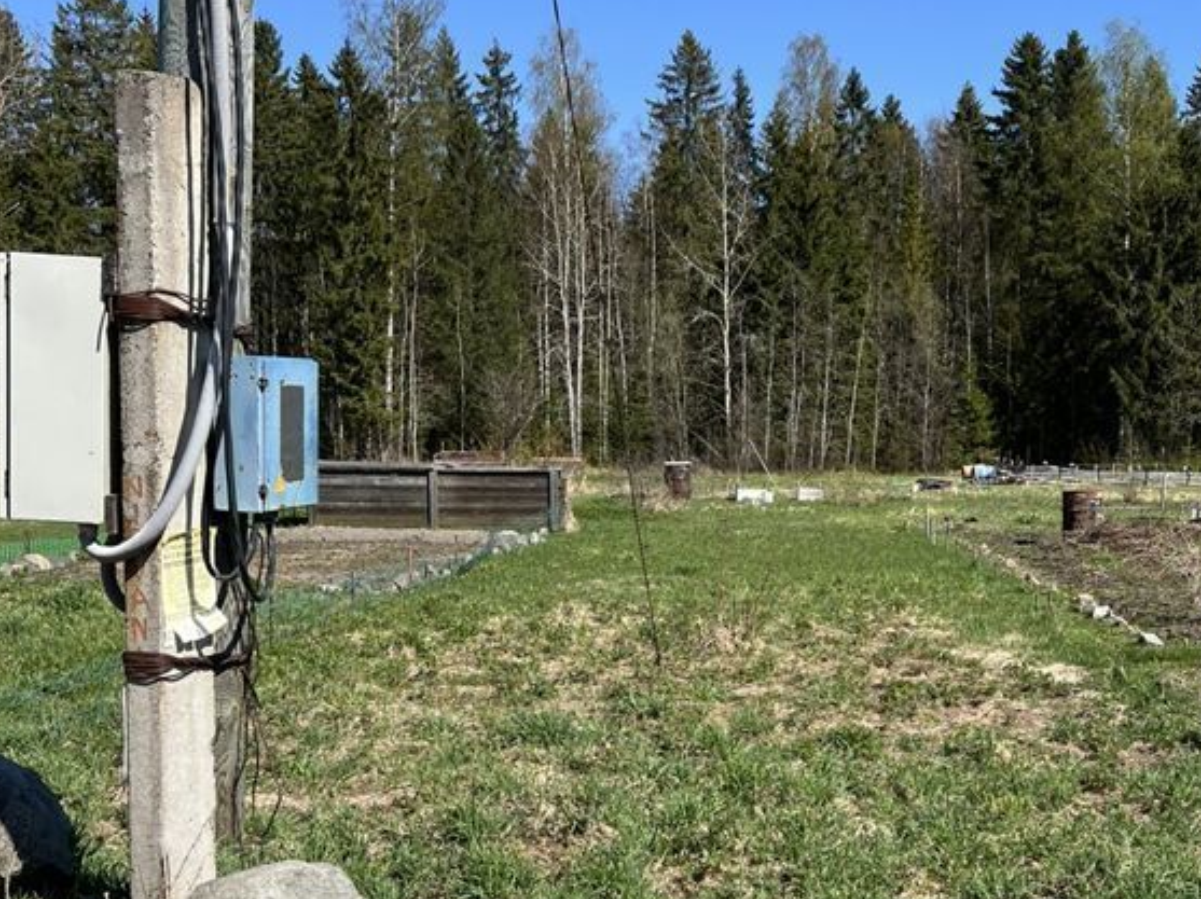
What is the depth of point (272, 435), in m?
3.02
